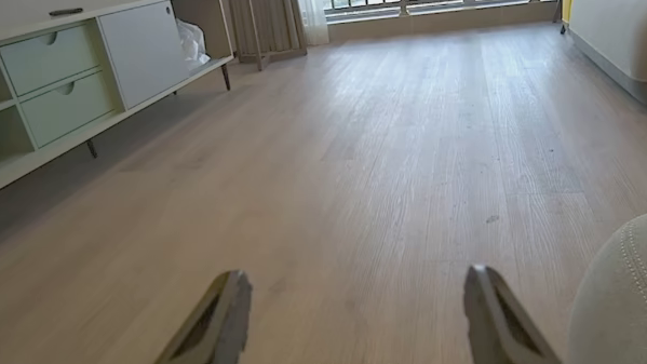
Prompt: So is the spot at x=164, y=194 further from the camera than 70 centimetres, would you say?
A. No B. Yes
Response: B. Yes

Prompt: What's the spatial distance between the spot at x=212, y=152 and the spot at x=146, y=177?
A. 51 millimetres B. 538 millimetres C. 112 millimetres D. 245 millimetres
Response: D. 245 millimetres

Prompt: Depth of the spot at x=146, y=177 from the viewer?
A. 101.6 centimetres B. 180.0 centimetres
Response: B. 180.0 centimetres

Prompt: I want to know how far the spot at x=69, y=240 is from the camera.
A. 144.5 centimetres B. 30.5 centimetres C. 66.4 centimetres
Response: A. 144.5 centimetres

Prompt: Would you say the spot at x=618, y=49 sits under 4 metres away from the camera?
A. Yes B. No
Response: A. Yes

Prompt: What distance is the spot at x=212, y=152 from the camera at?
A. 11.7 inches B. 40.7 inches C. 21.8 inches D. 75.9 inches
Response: D. 75.9 inches

